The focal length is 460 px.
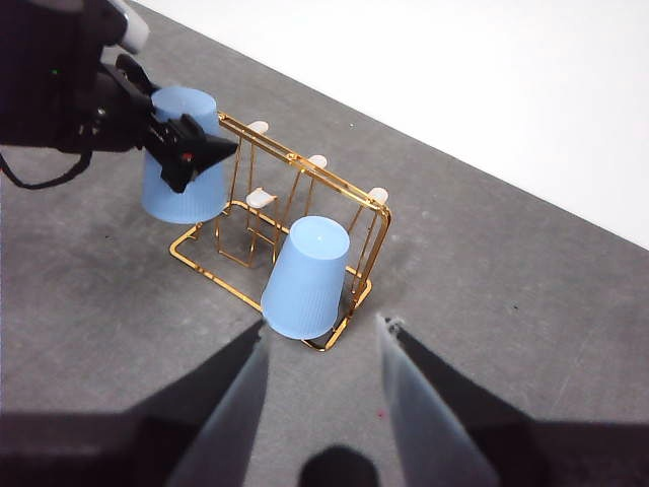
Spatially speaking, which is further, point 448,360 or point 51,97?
point 448,360

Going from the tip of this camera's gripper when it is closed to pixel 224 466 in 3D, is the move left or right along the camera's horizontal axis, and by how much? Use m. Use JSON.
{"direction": "left", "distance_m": 0.022}

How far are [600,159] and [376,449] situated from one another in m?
0.573

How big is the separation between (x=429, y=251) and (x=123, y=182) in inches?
16.69

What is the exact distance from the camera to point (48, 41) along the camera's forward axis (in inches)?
11.11

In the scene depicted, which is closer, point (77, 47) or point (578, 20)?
point (77, 47)

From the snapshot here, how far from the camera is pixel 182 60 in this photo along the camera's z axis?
33.09 inches

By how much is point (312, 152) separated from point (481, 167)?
310mm

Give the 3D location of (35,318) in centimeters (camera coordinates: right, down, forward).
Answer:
(-29.1, 7.5, 45.0)

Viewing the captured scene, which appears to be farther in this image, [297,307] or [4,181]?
[4,181]

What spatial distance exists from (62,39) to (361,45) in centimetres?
59.5

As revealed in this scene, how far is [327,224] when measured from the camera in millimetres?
420

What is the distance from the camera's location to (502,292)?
0.621 m

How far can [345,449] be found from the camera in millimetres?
433

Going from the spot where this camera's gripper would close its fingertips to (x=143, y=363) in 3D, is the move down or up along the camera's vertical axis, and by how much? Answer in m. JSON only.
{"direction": "down", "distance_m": 0.088}

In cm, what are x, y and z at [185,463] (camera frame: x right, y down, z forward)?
(-2.2, 3.3, 6.9)

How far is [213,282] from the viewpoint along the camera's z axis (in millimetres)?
528

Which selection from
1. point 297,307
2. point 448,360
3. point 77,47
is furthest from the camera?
point 448,360

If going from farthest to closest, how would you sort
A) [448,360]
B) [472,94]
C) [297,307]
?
[472,94] > [448,360] > [297,307]

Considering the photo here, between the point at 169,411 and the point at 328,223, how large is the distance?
347 mm

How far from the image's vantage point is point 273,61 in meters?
0.900

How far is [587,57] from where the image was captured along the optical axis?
648mm

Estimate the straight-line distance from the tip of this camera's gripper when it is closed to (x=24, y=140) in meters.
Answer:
0.296

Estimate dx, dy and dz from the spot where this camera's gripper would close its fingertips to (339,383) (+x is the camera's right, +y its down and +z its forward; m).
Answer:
(0.006, 0.118, 0.355)

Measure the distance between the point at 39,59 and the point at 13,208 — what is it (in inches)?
12.59

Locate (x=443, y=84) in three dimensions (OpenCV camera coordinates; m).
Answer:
(0.186, -0.264, 0.770)

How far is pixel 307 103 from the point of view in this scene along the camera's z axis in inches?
33.04
